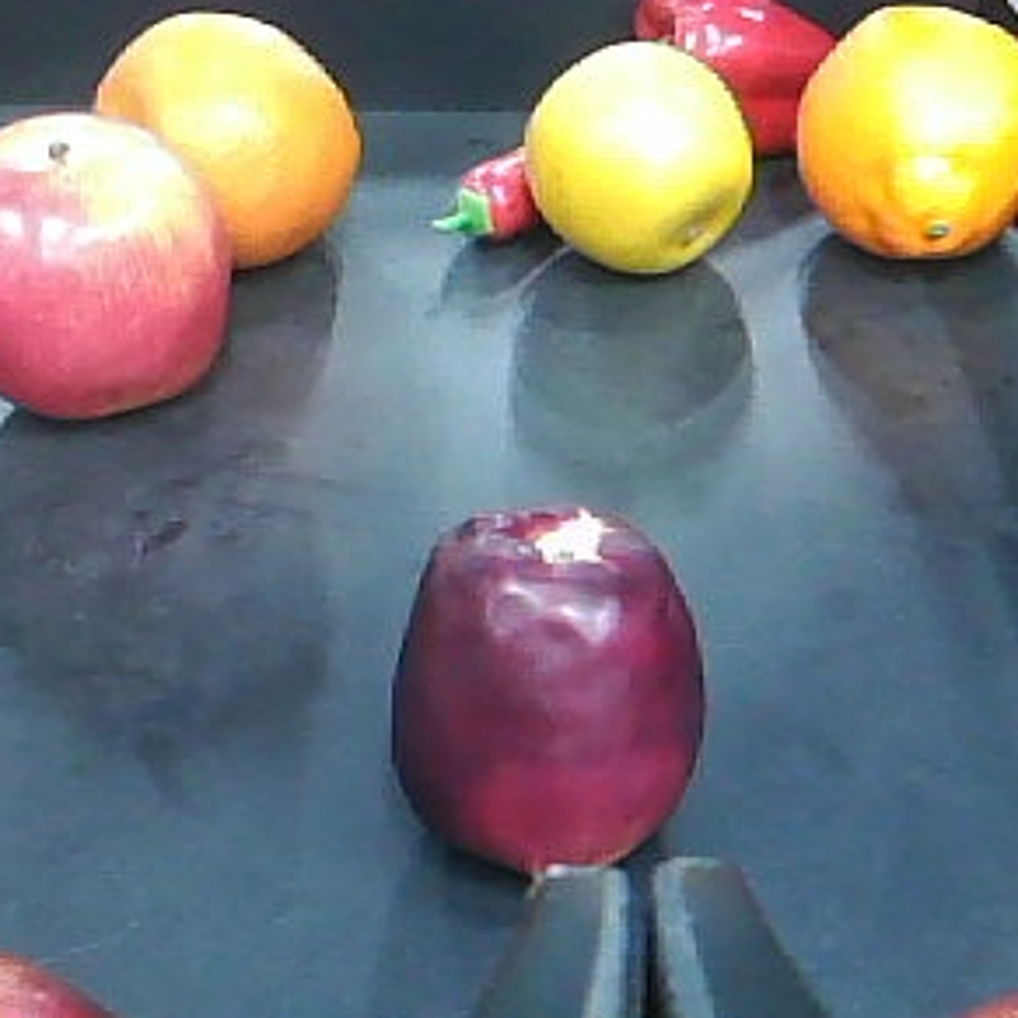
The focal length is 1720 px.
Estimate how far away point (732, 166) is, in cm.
64.2
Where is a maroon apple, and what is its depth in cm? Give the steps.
Pixel: (547, 662)
Opposite edges: (393, 690), (701, 690)
Span in the image = 701 - 393 = 308 px
Real span ~ 7.1 cm
Distance from the camera = focal length * real span / span in the image = 1720 * 7.1 / 308 = 39.6 cm
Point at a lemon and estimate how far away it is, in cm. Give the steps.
Pixel: (641, 148)
Opposite edges: (559, 76), (720, 237)
Span in the image = sqrt((720 - 559)**2 + (237 - 76)**2) = 228 px
Real span ~ 8.4 cm
Distance from the camera = focal length * real span / span in the image = 1720 * 8.4 / 228 = 63.4 cm
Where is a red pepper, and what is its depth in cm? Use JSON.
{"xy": [736, 26], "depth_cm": 72.8}
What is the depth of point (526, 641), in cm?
37.7
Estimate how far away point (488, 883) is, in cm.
42.0
